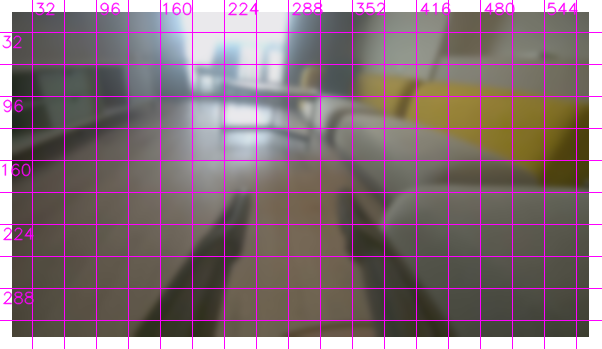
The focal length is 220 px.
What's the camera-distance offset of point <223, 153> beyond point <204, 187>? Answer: 43.2 cm.
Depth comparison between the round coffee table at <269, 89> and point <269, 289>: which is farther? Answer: The round coffee table at <269, 89>.
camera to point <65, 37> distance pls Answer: 159.1 cm.
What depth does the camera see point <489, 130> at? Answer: 124.3 cm.
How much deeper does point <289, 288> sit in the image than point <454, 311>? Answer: 23.4 cm.
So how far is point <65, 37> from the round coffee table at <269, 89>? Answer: 165.0 cm.
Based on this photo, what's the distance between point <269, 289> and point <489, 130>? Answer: 145.4 cm.
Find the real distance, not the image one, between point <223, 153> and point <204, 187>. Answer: 48.1 cm.
